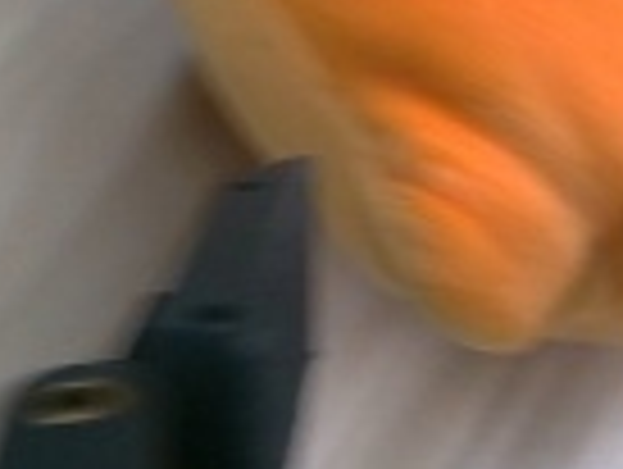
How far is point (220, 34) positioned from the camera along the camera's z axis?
0.402 ft

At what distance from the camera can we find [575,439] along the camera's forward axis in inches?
6.21

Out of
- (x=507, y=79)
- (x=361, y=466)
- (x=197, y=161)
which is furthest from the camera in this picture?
(x=197, y=161)

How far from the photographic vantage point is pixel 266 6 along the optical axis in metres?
0.10

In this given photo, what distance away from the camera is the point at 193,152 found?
17.7 cm

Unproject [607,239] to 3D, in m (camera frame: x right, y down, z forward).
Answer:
(0.031, 0.000, 0.101)

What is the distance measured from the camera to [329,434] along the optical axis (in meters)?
0.16

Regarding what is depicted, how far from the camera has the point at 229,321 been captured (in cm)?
7.8

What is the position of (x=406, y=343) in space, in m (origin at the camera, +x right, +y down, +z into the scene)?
(0.016, 0.018, 0.163)

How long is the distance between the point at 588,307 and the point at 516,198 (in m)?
0.02

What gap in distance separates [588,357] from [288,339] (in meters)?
0.09

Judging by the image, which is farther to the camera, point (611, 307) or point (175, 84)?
point (175, 84)

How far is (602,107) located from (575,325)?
0.03 m

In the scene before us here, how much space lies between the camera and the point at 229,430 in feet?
0.26

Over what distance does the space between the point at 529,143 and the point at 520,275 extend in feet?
0.04

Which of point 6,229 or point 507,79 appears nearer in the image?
point 507,79

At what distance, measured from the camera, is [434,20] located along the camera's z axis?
0.312 ft

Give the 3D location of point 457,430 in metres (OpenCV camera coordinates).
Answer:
(0.024, 0.031, 0.157)

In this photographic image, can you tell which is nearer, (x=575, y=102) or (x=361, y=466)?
(x=575, y=102)

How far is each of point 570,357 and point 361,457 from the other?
0.129 ft

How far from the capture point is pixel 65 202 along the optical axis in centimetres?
17.0

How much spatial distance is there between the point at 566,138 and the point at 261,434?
0.137 ft

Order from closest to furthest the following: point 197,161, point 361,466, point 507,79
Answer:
point 507,79 → point 361,466 → point 197,161
